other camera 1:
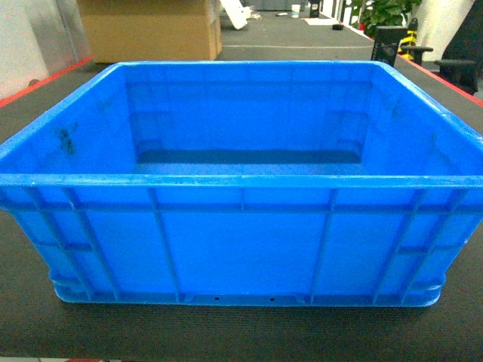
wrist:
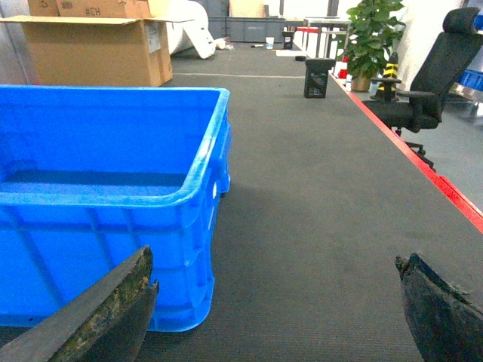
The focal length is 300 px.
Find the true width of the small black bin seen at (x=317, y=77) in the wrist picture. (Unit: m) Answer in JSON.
{"result_m": 0.08}

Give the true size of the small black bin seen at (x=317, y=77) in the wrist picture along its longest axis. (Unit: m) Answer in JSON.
{"result_m": 0.13}

